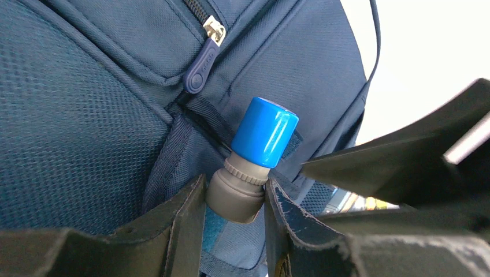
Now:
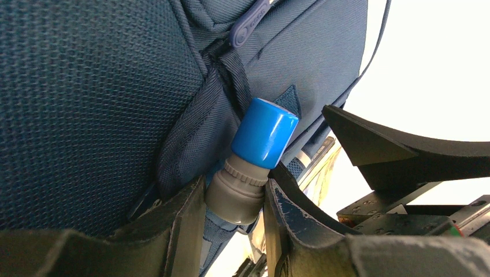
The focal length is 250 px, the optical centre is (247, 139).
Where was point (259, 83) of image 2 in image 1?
[237, 117]
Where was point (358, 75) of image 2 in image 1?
[365, 79]
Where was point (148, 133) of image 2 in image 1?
[118, 188]
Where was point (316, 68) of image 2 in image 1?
[304, 86]
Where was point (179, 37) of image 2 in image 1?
[128, 100]
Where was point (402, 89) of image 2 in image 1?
[446, 76]
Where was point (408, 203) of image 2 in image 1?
hidden
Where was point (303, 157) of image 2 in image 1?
hidden
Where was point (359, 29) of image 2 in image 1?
[344, 35]
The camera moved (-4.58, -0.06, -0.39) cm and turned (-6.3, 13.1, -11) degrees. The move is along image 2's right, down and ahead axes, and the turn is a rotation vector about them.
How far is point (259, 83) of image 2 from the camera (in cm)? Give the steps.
In image 1: (237, 117)
Lens distortion: small
With the camera's turn undone = (237, 117) rotated by (6.3, -13.1, 11) degrees = (185, 80)
Disparity in x = 185 - 259 = -74 px
Pixels from centre = 185 - 247 = -62 px
Depth = (focal length * move right - pixels from centre * move ahead) / disparity = (250 * (-4.58) - (-62) * (-0.39)) / (-74) = (-1145 - 24.18) / (-74) = -1169.18 / (-74) = 15.8 cm
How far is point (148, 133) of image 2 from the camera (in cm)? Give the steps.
In image 1: (118, 188)
Lens distortion: small
With the camera's turn undone = (118, 188) rotated by (6.3, -13.1, 11) degrees = (31, 130)
Disparity in x = 31 - 148 = -117 px
Pixels from centre = 31 - 247 = -216 px
Depth = (focal length * move right - pixels from centre * move ahead) / disparity = (250 * (-4.58) - (-216) * (-0.39)) / (-117) = (-1145 - 84.24) / (-117) = -1229.24 / (-117) = 10.5 cm
